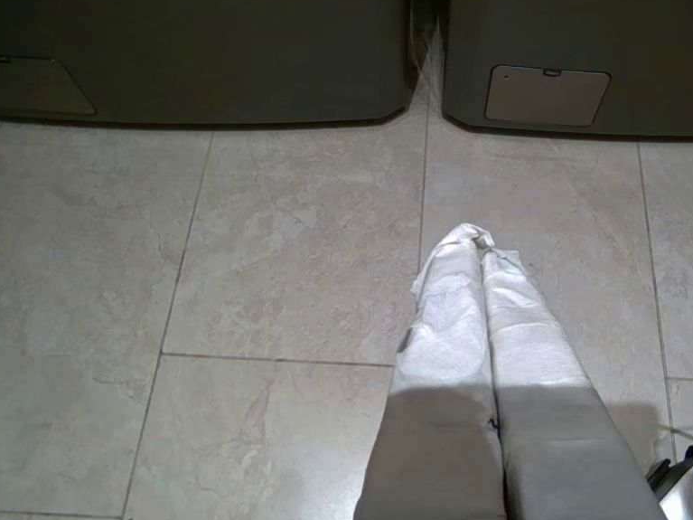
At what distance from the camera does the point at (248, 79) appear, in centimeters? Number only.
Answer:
87.4
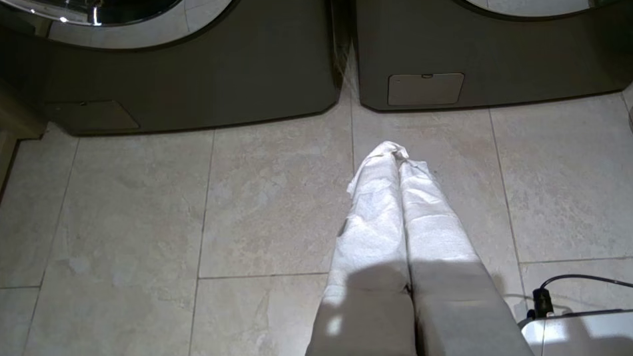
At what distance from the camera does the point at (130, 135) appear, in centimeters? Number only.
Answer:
113.5
